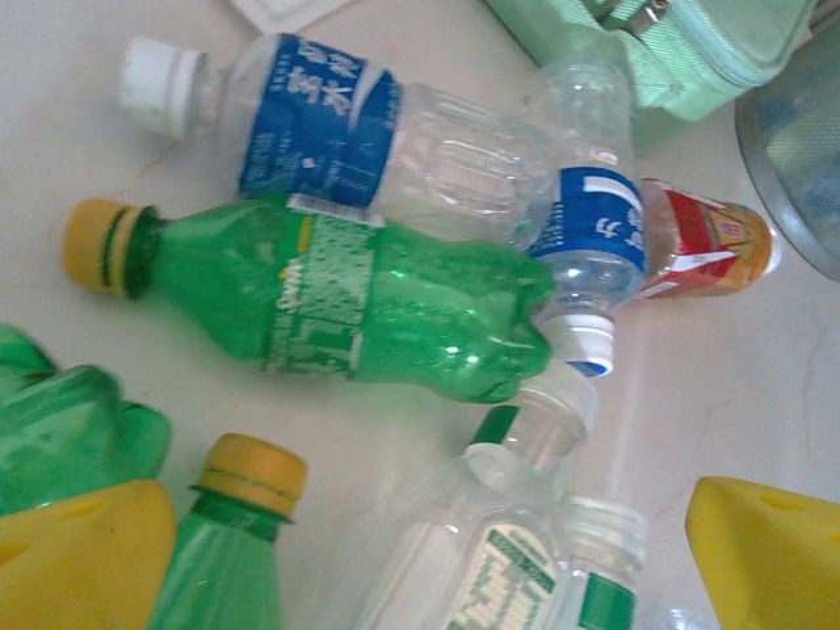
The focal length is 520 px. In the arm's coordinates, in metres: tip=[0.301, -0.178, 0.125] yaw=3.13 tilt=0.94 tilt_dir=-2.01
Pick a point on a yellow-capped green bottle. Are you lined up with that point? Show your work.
Yellow-capped green bottle: at (302, 288)
Going straight down, the gripper lands at: (309, 511)
Gap right in the picture ≈ -0.013 m
Gap up in the picture ≈ 0.063 m
Picture right, in the arm's axes = (cos(yaw), sin(yaw)) = (cos(3.13), sin(3.13)) = (-1.000, 0.012)
Picture up, in the arm's axes = (-sin(yaw), cos(yaw)) = (-0.012, -1.000)
Move = gap right × picture right + gap up × picture up = -0.013 × (-1.000, 0.012) + 0.063 × (-0.012, -1.000) = (0.012, -0.063) m
Goal = tip + move = (0.301, -0.178) + (0.012, -0.063) = (0.313, -0.241) m
Distance to move = √(0.012² + (-0.063)²) = 0.064 m
Lined up (within 0.02 m)? 0.064 ≥ 0.02, so no
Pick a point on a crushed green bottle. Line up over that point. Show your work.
Crushed green bottle: at (74, 439)
Going straight down, the gripper lands at: (309, 511)
Gap right in the picture ≈ -0.062 m
Gap up in the picture ≈ 0.015 m
Picture right, in the arm's axes = (cos(yaw), sin(yaw)) = (cos(3.13), sin(3.13)) = (-1.000, 0.012)
Picture up, in the arm's axes = (-sin(yaw), cos(yaw)) = (-0.012, -1.000)
Move = gap right × picture right + gap up × picture up = -0.062 × (-1.000, 0.012) + 0.015 × (-0.012, -1.000) = (0.062, -0.016) m
Goal = tip + move = (0.301, -0.178) + (0.062, -0.016) = (0.363, -0.194) m
Distance to move = √(0.062² + (-0.016)²) = 0.064 m
Lined up already (within 0.02 m)? 0.064 ≥ 0.02, so no
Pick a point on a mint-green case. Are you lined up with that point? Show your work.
Mint-green case: at (713, 49)
Going straight down, the gripper lands at: (309, 511)
Gap right in the picture ≈ 0.186 m
Gap up in the picture ≈ 0.229 m
Picture right, in the arm's axes = (cos(yaw), sin(yaw)) = (cos(3.13), sin(3.13)) = (-1.000, 0.012)
Picture up, in the arm's axes = (-sin(yaw), cos(yaw)) = (-0.012, -1.000)
Move = gap right × picture right + gap up × picture up = 0.186 × (-1.000, 0.012) + 0.229 × (-0.012, -1.000) = (-0.189, -0.227) m
Goal = tip + move = (0.301, -0.178) + (-0.189, -0.227) = (0.112, -0.405) m
Distance to move = √((-0.189)² + (-0.227)²) = 0.295 m
Lined up (within 0.02 m)? 0.295 ≥ 0.02, so no
